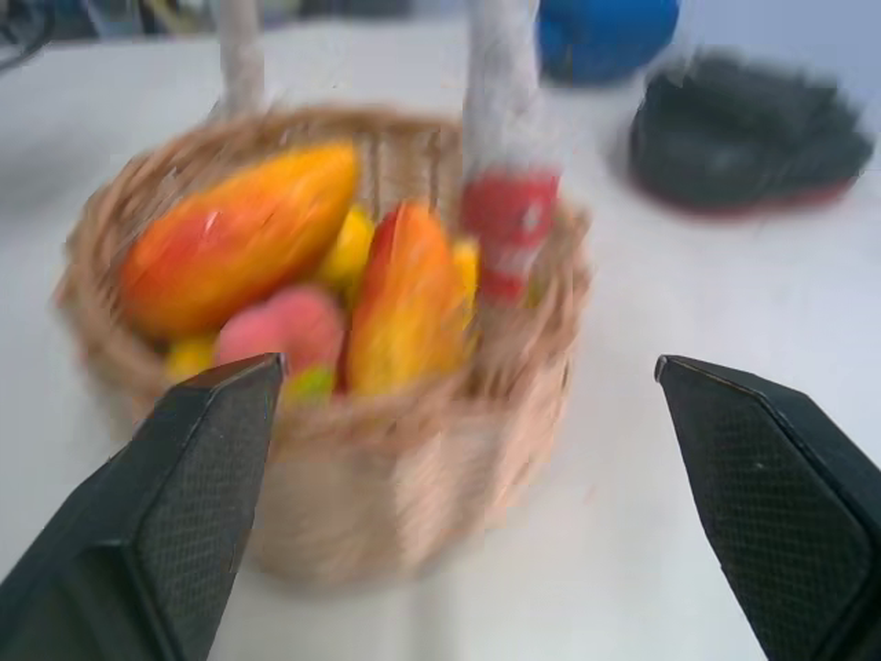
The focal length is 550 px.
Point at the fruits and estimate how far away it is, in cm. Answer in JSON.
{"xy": [248, 234], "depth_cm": 20.3}
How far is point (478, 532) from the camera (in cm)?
21.9
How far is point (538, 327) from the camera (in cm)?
15.6
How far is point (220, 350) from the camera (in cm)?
18.7
